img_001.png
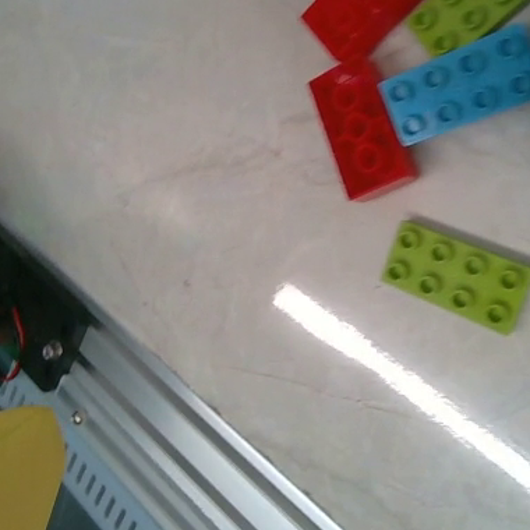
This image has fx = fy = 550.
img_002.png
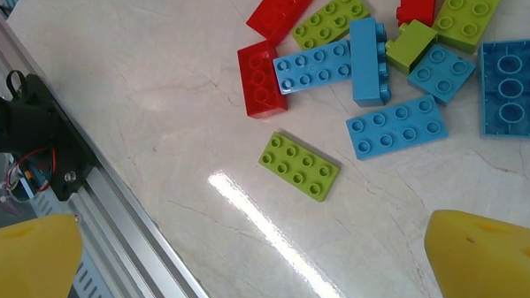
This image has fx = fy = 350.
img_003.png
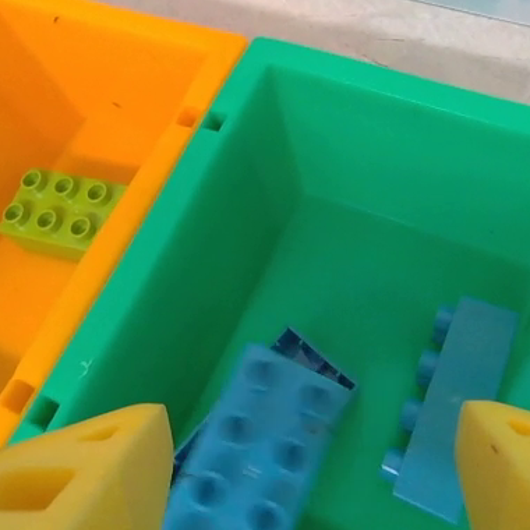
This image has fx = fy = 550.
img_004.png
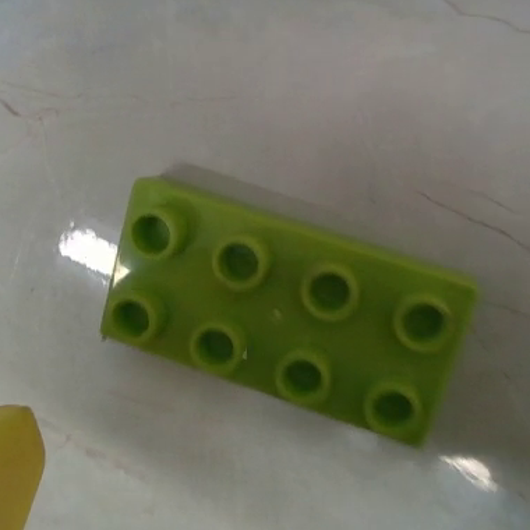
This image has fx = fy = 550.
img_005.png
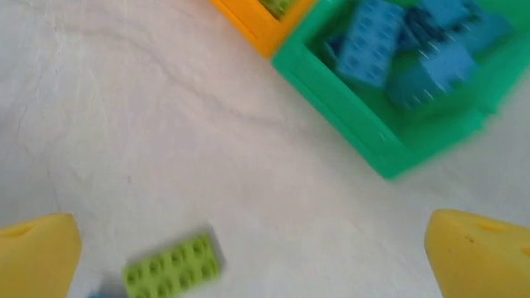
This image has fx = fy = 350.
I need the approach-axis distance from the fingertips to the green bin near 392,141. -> 4.9 inches
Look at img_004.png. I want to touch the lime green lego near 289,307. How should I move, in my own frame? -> left by 0.2 inches, up by 0.7 inches, forward by 0.5 inches
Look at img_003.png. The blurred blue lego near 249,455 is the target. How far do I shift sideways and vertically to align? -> left by 0.6 inches, down by 1.9 inches
